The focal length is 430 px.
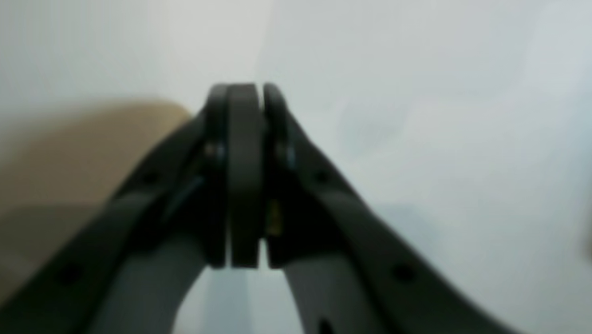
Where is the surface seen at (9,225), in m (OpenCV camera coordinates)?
(-0.107, 0.022, 0.152)

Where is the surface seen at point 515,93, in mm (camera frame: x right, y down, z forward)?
(73, -25, 154)

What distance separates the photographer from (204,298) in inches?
6.21

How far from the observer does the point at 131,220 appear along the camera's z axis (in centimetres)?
7.3

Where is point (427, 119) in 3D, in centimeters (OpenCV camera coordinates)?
(4.4, -1.7, 15.4)

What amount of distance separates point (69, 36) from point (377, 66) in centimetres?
10.9

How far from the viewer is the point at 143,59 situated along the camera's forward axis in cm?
14.5

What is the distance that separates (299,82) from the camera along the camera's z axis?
0.495ft

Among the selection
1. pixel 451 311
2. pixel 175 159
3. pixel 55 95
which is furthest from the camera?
pixel 55 95

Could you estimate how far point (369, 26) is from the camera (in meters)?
0.15

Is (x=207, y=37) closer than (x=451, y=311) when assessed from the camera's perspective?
No

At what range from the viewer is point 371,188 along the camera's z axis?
15.5cm

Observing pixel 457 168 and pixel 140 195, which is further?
pixel 457 168

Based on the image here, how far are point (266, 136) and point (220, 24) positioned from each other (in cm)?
6.4

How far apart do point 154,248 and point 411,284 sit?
0.141 feet

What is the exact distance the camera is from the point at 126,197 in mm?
80

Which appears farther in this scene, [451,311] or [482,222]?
[482,222]

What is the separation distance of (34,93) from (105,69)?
1.12 inches

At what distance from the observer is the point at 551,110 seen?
155mm

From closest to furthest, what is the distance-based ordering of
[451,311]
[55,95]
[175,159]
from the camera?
[451,311] < [175,159] < [55,95]

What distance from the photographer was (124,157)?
150mm

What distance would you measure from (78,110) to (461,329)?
138 millimetres

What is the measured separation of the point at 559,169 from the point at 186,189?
0.431 ft
